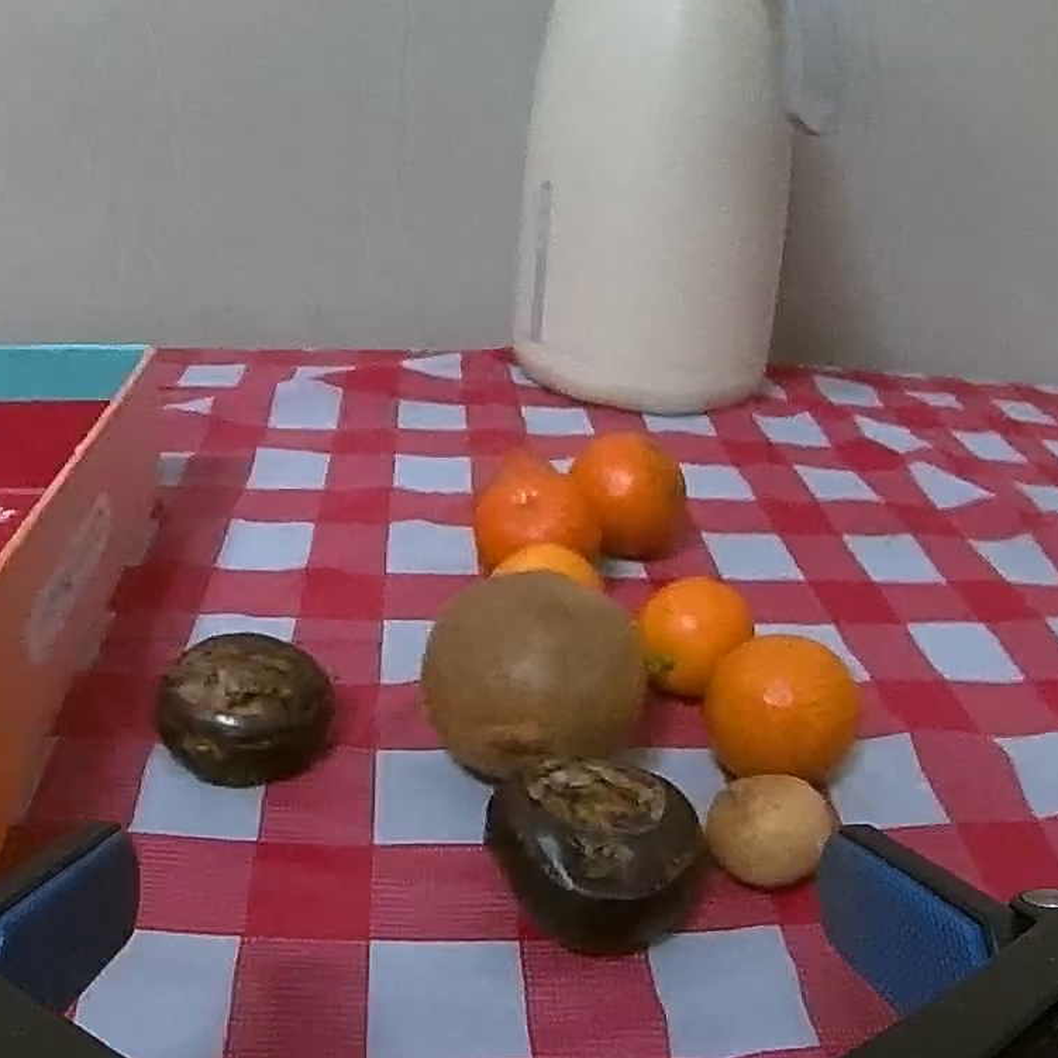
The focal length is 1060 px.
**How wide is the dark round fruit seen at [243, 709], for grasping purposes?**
I'd put it at 4.2 centimeters.

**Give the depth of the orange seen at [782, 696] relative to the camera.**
The orange seen at [782, 696] sits about 23.4 centimeters away.

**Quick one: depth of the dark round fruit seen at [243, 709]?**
Approximately 23.4 centimeters.

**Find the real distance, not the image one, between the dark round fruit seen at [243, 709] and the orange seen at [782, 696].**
12.3 centimeters or so.

